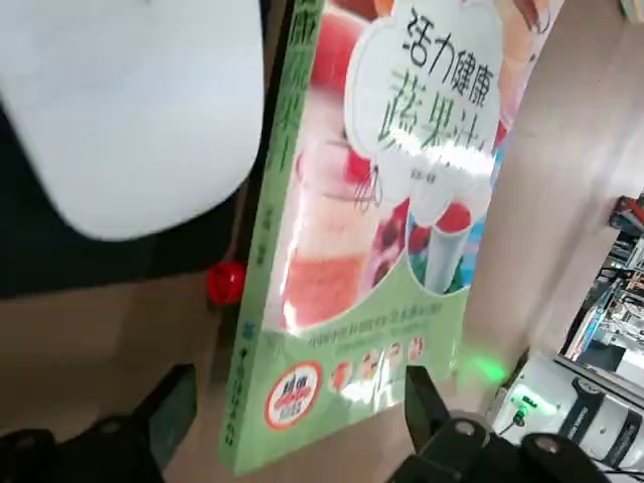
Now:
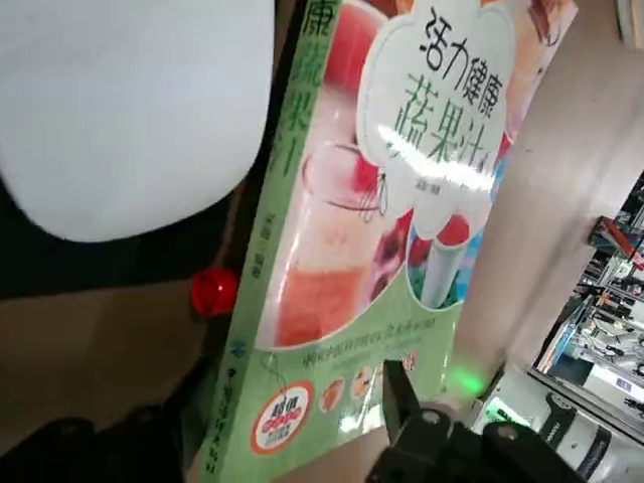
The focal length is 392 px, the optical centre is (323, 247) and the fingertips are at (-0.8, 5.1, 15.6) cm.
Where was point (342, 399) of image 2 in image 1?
[351, 380]
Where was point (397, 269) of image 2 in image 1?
[398, 255]
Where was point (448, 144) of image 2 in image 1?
[440, 134]
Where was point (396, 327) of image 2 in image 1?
[401, 312]
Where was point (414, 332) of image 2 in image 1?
[419, 317]
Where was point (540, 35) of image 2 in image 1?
[529, 24]
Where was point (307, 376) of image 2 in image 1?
[315, 356]
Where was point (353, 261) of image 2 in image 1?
[352, 248]
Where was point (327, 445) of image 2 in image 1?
[340, 423]
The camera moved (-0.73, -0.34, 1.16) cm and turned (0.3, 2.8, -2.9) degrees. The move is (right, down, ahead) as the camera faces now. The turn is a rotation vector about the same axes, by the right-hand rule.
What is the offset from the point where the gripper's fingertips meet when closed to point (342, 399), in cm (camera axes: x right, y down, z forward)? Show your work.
Same point in image 1: (351, 380)
Lens distortion: small
Corrected for the turn = (351, 380) rotated by (-0.3, -2.8, 2.9) degrees = (325, 383)
Parallax in x = 325 − 342 = -17 px
Pixels from centre = 325 − 323 = 2 px
Depth = (focal length × move right − pixels from centre × move ahead) / parallax = (392 × (-0.73) − 2 × 1.16) / (-17) = (-286.16 − 2.32) / (-17) = -288.48 / (-17) = 17.0 cm
Right of the camera = (x − centre x) × depth / focal length = (342 − 323) × 17.0 / 392 = 0.8 cm
Down from the camera = (y − centre y) × depth / focal length = (399 − 247) × 17.0 / 392 = 6.6 cm
From the fingertips = (right, down, depth) − fingertips = (0.8, 6.6, 17.0) − (-0.8, 5.1, 15.6) = (1.6, 1.5, 1.4) cm
If I closed now, would that point be between the fingertips? maybe
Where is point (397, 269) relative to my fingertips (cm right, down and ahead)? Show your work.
Same point in image 1: (398, 255)
Lens distortion: small
Corrected for the turn = (398, 255) rotated by (-0.3, -2.8, 2.9) degrees = (378, 260)
Parallax in x = 378 − 397 = -19 px
Pixels from centre = 378 − 323 = 55 px
Depth = (focal length × move right − pixels from centre × move ahead) / parallax = (392 × (-0.73) − 55 × 1.16) / (-19) = (-286.16 − 63.8) / (-19) = -349.96 / (-19) = 18.4 cm
Right of the camera = (x − centre x) × depth / focal length = (397 − 323) × 18.4 / 392 = 3.5 cm
Down from the camera = (y − centre y) × depth / focal length = (269 − 247) × 18.4 / 392 = 1.0 cm
From the fingertips = (right, down, depth) − fingertips = (3.5, 1.0, 18.4) − (-0.8, 5.1, 15.6) = (4.3, -4.1, 2.8) cm
If I closed now, would that point be between the fingertips? no
